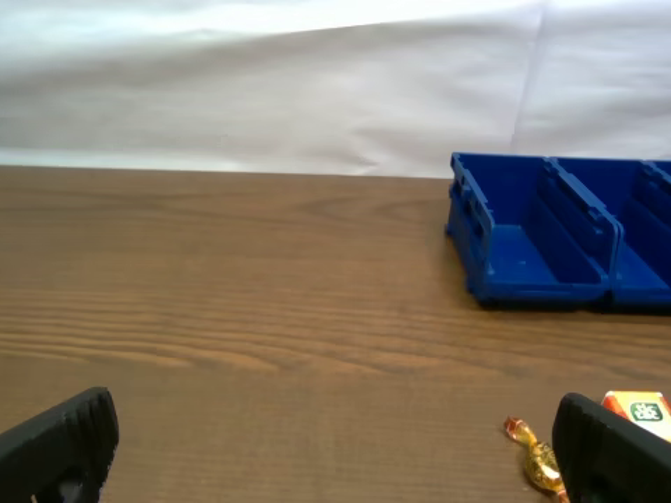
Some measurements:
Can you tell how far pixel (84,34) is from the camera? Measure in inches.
20.3 inches
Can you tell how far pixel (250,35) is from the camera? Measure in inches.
20.2 inches
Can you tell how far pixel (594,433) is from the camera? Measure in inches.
3.1 inches
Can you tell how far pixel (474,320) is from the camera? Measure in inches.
14.6 inches
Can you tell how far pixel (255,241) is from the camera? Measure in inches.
18.3 inches
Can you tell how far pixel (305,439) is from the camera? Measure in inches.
10.8 inches
